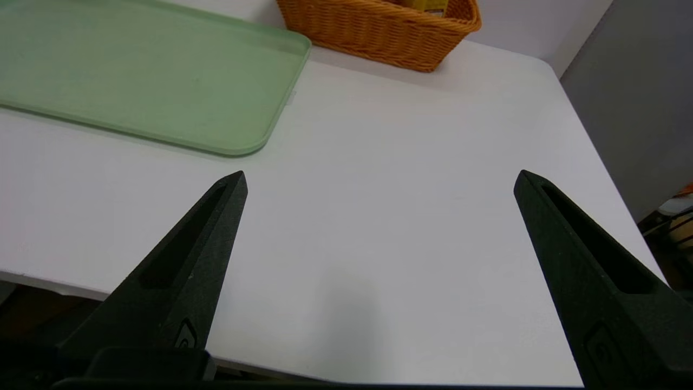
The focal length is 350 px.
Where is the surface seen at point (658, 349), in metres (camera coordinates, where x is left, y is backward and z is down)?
(-0.055, -0.061, 0.027)

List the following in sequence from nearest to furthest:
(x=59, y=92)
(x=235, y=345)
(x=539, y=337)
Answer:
(x=235, y=345) → (x=539, y=337) → (x=59, y=92)

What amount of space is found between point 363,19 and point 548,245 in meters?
0.435

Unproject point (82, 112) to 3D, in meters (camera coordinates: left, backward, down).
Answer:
(0.259, -0.337, -0.082)

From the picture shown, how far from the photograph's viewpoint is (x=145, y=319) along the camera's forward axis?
0.065m

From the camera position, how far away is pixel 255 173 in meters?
0.327

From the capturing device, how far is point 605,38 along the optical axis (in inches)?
25.47

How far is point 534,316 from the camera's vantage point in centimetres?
27.6

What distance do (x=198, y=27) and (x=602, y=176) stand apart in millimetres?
561

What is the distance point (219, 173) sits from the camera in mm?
319

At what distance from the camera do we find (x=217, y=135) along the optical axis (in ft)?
1.145

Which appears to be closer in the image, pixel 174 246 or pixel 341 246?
pixel 174 246

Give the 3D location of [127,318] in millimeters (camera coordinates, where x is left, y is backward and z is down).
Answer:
(42, -66, 23)

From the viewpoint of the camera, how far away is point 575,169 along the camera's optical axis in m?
0.422

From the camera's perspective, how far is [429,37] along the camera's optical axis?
457mm

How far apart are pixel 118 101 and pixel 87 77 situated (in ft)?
0.184

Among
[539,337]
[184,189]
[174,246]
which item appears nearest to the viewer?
[174,246]

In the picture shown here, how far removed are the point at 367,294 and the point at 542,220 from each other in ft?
0.593

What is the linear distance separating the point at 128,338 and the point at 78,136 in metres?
0.341

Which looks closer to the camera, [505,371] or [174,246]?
[174,246]

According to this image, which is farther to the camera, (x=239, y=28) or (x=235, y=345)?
(x=239, y=28)

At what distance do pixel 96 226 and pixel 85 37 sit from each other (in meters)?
0.296

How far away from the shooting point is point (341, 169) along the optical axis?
35.1 cm
